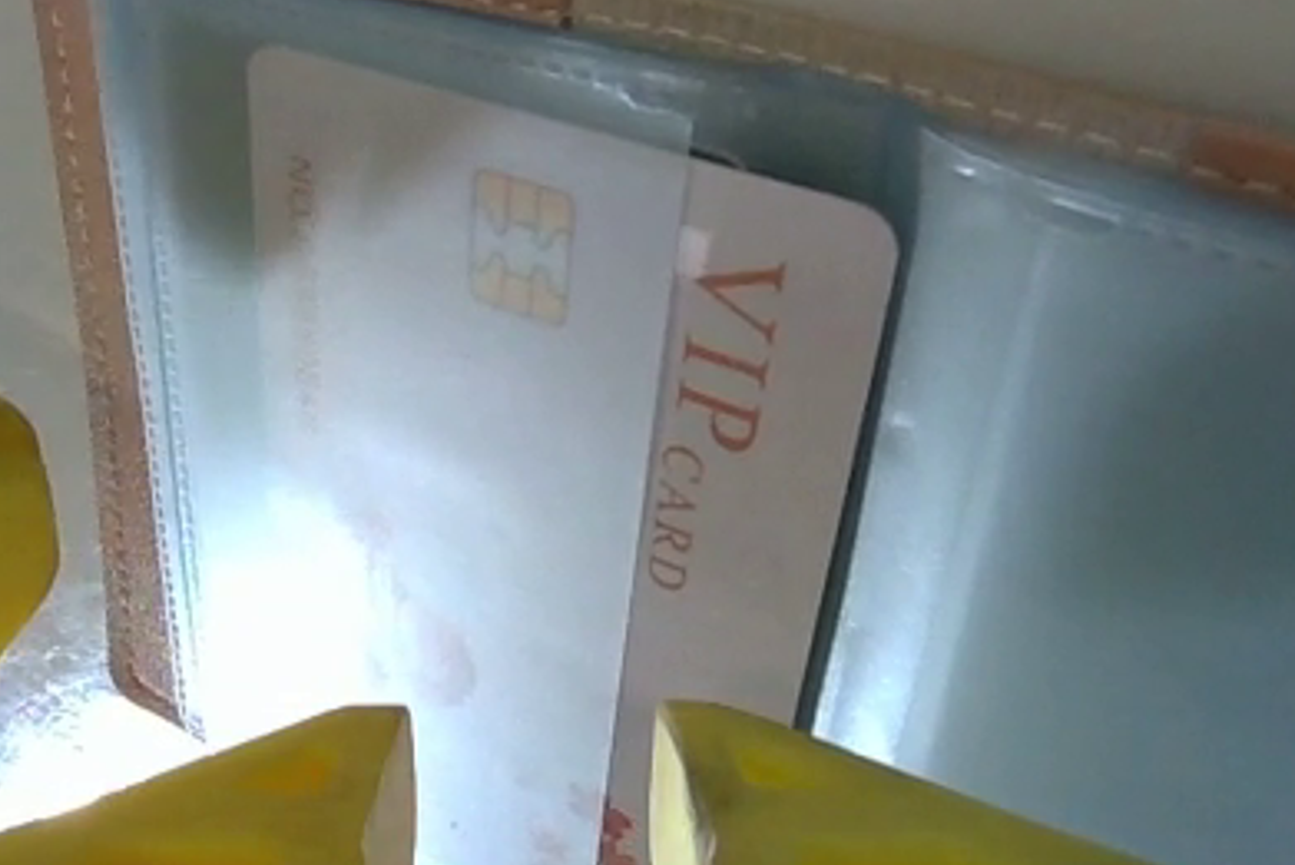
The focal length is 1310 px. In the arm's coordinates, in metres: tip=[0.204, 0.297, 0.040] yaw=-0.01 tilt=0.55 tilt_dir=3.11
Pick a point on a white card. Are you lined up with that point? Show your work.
White card: pixel (458, 472)
Going straight down, the gripper lands at: (647, 633)
Offset right in the picture: about -0.019 m
Offset up in the picture: about 0.009 m
Picture right, in the arm's axes = (cos(yaw), sin(yaw)) = (cos(-0.01), sin(-0.01)) = (1.000, -0.010)
Picture up, in the arm's axes = (-sin(yaw), cos(yaw)) = (0.010, 1.000)
Move = offset right * picture right + offset up * picture up = -0.019 * (1.000, -0.010) + 0.009 * (0.010, 1.000) = (-0.019, 0.009) m
Target = tip + move = (0.204, 0.297) + (-0.019, 0.009) = (0.185, 0.306) m
Distance to move = sqrt((-0.019)^2 + 0.009^2) = 0.021 m
Lined up (within 0.02 m)? 0.021 >= 0.02, so no
